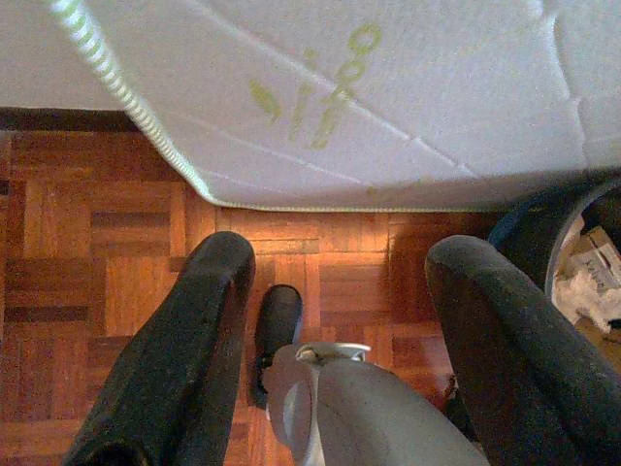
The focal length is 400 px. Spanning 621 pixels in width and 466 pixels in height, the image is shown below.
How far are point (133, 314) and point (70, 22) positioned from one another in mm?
547

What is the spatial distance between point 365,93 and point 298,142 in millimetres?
92

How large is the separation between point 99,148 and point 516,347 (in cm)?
70.6

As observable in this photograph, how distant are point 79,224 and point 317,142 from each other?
0.500 m

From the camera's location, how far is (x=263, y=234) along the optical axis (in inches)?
25.88

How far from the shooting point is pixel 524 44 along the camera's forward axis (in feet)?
0.606

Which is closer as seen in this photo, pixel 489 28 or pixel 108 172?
pixel 489 28

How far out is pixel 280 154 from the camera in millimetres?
339

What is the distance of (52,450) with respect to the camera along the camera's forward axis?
60.5cm

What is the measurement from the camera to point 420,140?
1.029ft

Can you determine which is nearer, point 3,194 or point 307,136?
point 307,136

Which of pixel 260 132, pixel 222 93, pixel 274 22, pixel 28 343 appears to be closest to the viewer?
pixel 274 22

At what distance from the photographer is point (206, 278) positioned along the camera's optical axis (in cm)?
7.7

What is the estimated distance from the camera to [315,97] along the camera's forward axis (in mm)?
231

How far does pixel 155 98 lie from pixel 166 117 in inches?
1.13

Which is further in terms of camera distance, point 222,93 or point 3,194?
point 3,194

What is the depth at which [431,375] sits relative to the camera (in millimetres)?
678

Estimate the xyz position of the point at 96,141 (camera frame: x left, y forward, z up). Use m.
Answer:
(0.353, 0.639, 0.147)

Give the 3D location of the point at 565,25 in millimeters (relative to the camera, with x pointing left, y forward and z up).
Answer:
(-110, 173, 91)

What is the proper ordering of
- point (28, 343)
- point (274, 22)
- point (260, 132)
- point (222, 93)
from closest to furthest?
point (274, 22) < point (222, 93) < point (260, 132) < point (28, 343)

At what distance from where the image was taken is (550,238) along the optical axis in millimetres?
455

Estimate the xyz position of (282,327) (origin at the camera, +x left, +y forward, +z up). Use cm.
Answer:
(5.0, 63.3, -15.3)

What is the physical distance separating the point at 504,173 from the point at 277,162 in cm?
24.7
